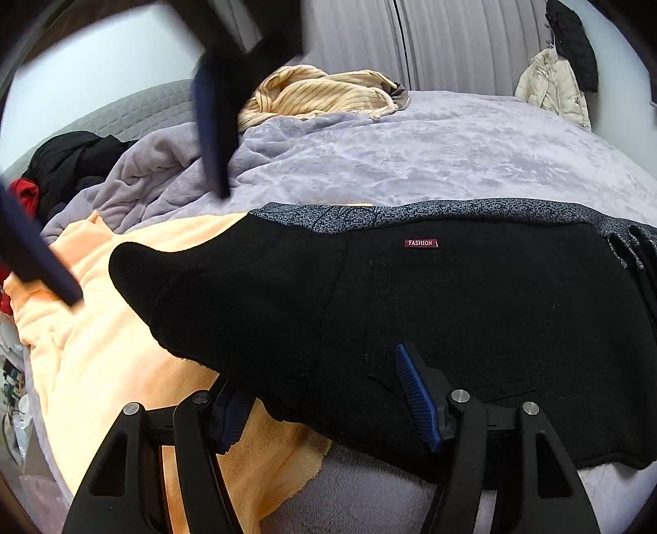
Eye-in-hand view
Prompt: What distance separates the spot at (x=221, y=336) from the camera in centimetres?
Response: 7.6

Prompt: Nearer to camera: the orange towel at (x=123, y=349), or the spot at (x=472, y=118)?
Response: orange towel at (x=123, y=349)

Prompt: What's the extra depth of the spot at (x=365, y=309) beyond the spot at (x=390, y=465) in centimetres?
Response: 5.0

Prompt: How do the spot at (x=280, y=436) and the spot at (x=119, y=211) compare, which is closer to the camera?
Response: spot at (x=280, y=436)

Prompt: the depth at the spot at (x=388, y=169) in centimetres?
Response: 29.7

